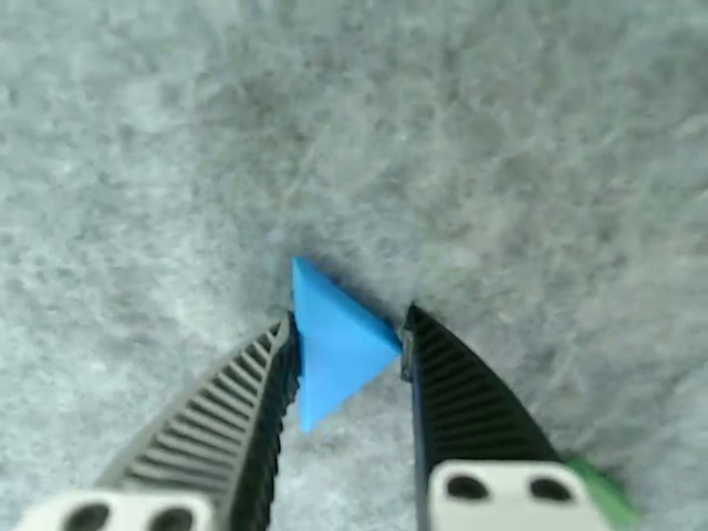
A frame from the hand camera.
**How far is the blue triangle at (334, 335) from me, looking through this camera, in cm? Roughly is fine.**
Close to 11 centimetres.

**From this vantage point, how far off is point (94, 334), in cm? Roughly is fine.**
About 11 centimetres.

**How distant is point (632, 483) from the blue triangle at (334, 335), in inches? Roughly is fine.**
5 inches or so.

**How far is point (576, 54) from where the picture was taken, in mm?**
I'd estimate 89 millimetres.

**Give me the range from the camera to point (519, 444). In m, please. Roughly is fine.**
I'd say 0.08 metres.

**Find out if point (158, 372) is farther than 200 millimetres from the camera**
Nope.

